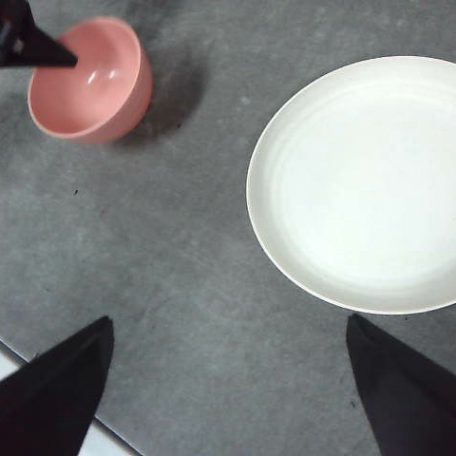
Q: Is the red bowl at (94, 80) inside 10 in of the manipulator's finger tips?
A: no
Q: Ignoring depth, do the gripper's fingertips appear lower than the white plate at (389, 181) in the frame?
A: Yes.
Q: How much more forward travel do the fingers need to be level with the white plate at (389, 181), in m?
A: The white plate at (389, 181): 0.211 m.
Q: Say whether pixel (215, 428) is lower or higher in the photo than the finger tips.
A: In the photo, pixel (215, 428) appears lower than the finger tips.
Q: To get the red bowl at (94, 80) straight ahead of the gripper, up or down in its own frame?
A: Shift up.
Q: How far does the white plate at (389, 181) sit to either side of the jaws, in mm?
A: 120 mm right, more or less.
